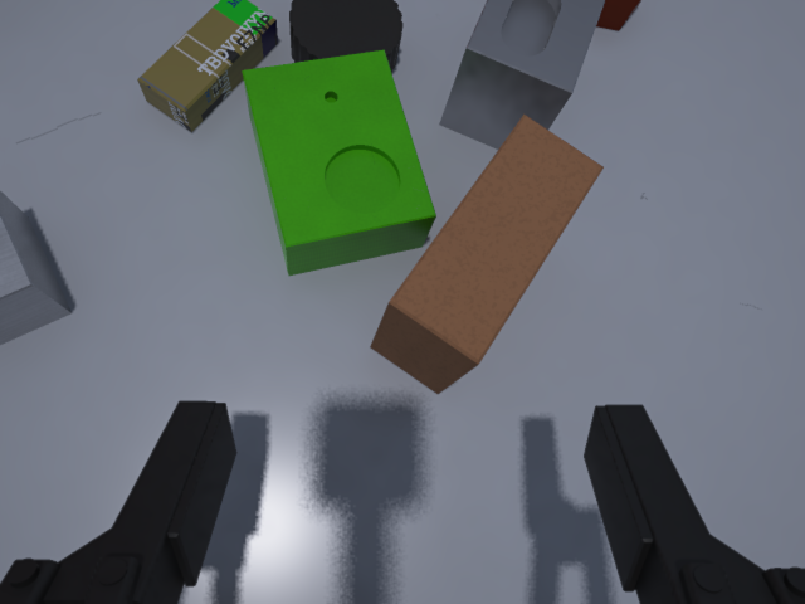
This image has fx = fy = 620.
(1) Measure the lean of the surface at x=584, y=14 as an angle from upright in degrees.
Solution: 90 degrees
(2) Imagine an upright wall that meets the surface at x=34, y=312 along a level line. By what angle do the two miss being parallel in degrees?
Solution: 0 degrees
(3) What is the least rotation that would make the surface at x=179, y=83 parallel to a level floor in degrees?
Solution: 0 degrees
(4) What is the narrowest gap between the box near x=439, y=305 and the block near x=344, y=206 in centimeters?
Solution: 0.6 cm
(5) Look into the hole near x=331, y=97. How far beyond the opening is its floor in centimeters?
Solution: 0.4 cm
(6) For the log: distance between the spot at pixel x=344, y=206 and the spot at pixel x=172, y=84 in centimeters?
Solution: 7.8 cm
